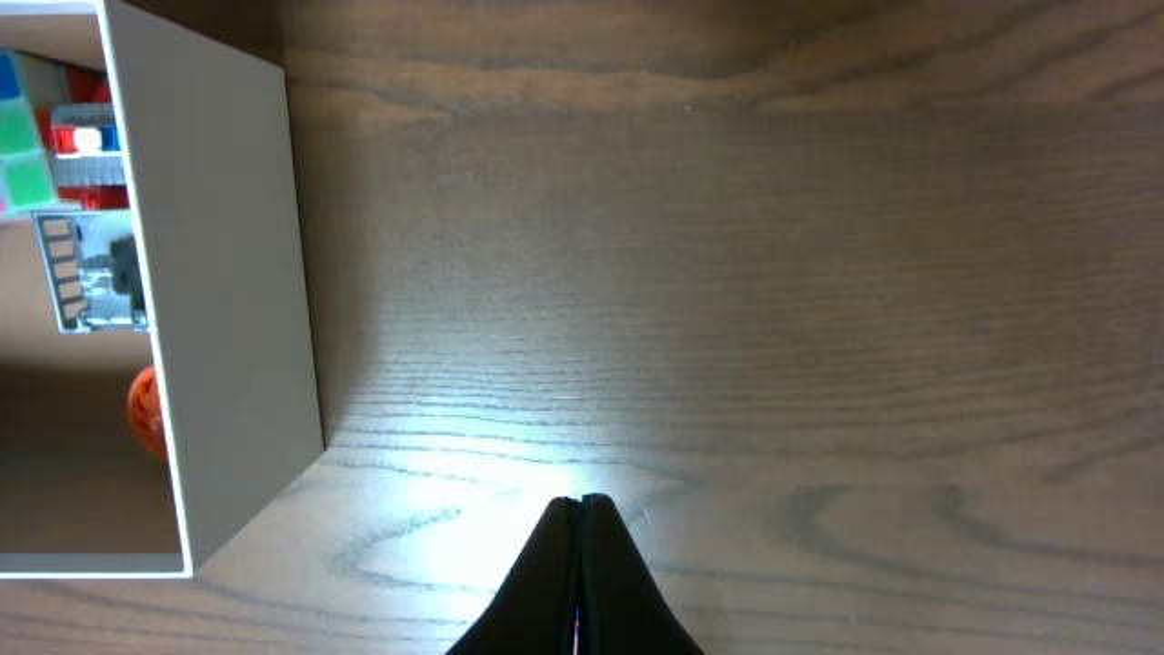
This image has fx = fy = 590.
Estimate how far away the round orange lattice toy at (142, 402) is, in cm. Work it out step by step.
Physical size ≈ 4.0 cm
Endpoints: (138, 375), (150, 453)
Size in the image = √((150 - 138)² + (453 - 375)²) = 79 px
Depth = focal length × physical size / size in the image = 590 × 4.0 / 79 = 29.9 cm
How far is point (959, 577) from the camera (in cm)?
30.1
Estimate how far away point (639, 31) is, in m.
0.26
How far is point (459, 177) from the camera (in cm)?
27.1
